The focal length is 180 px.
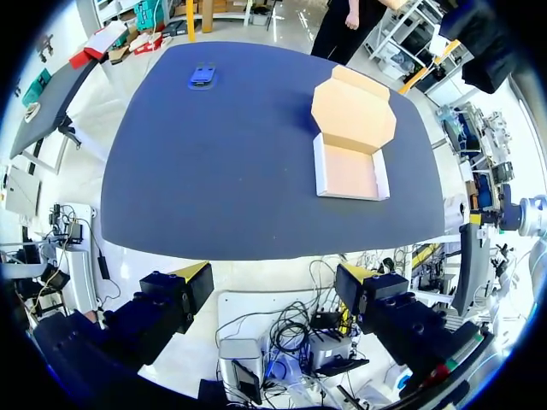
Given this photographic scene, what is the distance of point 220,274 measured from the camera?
0.963 meters

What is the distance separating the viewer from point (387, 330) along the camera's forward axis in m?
0.042

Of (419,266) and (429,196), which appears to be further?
(419,266)

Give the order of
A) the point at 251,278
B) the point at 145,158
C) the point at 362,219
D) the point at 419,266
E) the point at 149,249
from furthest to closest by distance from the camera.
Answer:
1. the point at 419,266
2. the point at 251,278
3. the point at 362,219
4. the point at 145,158
5. the point at 149,249

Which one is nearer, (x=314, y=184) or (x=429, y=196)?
(x=314, y=184)

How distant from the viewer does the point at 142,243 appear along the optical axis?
0.955 ft

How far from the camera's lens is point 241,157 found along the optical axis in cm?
37.3

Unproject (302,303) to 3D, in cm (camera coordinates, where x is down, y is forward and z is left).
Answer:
(63.0, 96.9, -16.6)

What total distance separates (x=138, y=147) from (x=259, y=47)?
0.517 meters

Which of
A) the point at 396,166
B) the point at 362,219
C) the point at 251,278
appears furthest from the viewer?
the point at 251,278

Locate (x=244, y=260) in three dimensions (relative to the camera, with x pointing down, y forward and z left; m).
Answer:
(0.116, 0.336, 0.059)

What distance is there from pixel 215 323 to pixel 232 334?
0.133m

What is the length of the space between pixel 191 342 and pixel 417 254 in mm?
2069

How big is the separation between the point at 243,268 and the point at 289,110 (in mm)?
883

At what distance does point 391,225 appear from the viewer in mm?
429

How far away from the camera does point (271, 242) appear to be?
352mm

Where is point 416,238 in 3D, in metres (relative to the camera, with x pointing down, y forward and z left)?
(0.125, 0.450, -0.466)

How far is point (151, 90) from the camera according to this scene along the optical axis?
35.3 centimetres

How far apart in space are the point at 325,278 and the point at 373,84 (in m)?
1.103

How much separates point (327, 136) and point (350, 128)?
63 mm

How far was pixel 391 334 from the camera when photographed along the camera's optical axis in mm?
39

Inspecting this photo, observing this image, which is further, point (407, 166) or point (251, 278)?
point (251, 278)

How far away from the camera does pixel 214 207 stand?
34.1cm
